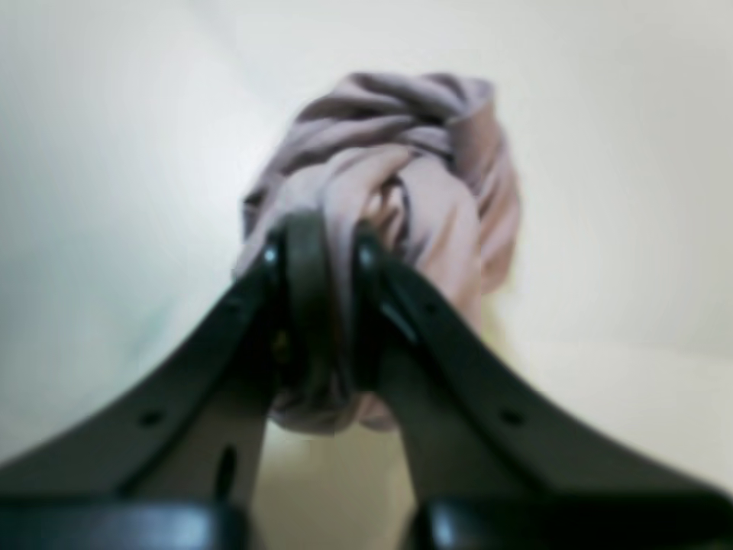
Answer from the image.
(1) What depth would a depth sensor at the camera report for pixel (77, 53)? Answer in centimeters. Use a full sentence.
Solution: Pixel (77, 53) is at a depth of 26.6 cm.
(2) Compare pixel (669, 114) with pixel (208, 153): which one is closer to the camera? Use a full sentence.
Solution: Between pixel (208, 153) and pixel (669, 114), the nearer to the camera turns out to be pixel (208, 153).
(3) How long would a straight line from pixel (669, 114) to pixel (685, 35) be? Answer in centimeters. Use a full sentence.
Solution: The 3D distance between pixel (669, 114) and pixel (685, 35) comes to 7.8 cm.
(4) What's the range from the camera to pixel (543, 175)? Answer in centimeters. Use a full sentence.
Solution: The picture puts pixel (543, 175) at a depth of 28.8 cm.
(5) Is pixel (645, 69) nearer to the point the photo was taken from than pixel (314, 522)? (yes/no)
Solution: No.
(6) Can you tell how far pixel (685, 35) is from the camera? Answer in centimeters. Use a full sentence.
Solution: The range from the camera to pixel (685, 35) is 33.7 cm.
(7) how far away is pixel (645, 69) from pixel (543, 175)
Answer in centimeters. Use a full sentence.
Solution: The distance from pixel (543, 175) to pixel (645, 69) is 12.7 cm.
